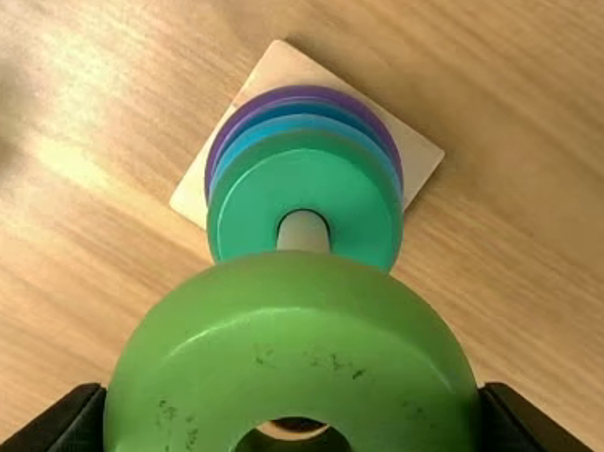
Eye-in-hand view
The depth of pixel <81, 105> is 27.2 centimetres.
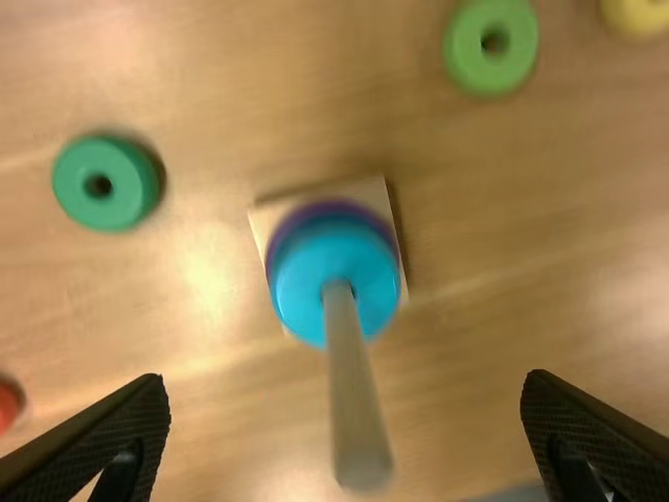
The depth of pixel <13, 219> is 25.4 centimetres.
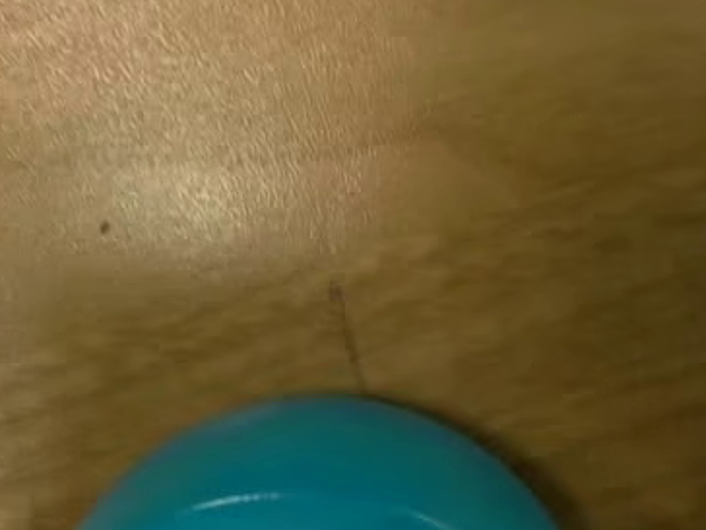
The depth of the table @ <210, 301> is 8.4 centimetres.
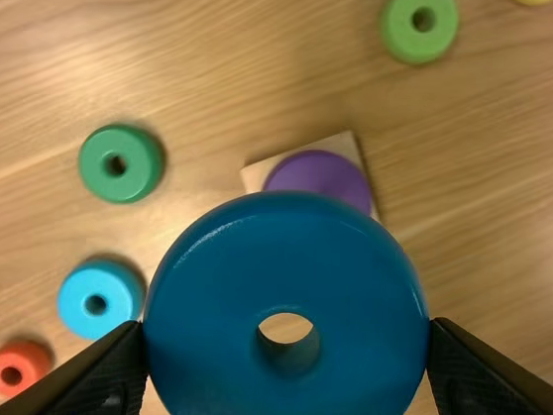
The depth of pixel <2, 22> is 27.5 centimetres.
